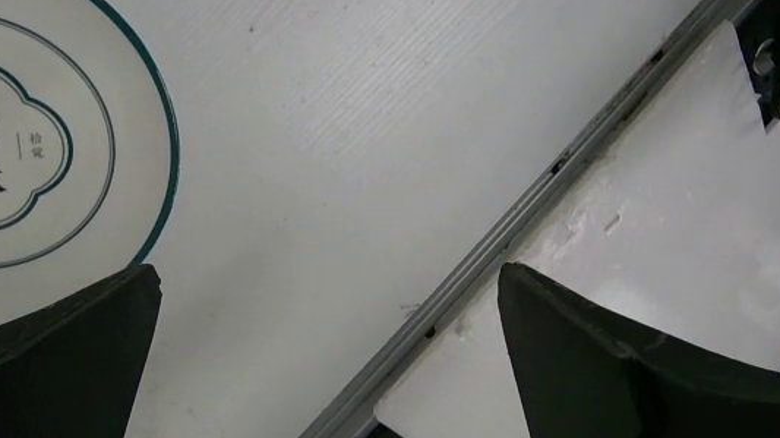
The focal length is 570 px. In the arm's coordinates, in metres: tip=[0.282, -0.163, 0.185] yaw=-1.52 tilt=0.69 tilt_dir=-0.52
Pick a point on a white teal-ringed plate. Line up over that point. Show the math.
White teal-ringed plate: pixel (28, 144)
Going straight down, the gripper lands at: (201, 149)
Gap right in the picture ≈ -0.079 m
Gap up in the picture ≈ 0.011 m
Picture right, in the arm's axes = (cos(yaw), sin(yaw)) = (cos(-1.52), sin(-1.52)) = (0.051, -0.999)
Picture up, in the arm's axes = (-sin(yaw), cos(yaw)) = (0.999, 0.051)
Move = gap right × picture right + gap up × picture up = -0.079 × (0.051, -0.999) + 0.011 × (0.999, 0.051) = (0.007, 0.079) m
New position = tip + move = (0.282, -0.163) + (0.007, 0.079) = (0.289, -0.084) m
Length of the move = √(0.007² + 0.079²) = 0.079 m
Lined up before the move (within 0.02 m)? 0.079 ≥ 0.02, so no
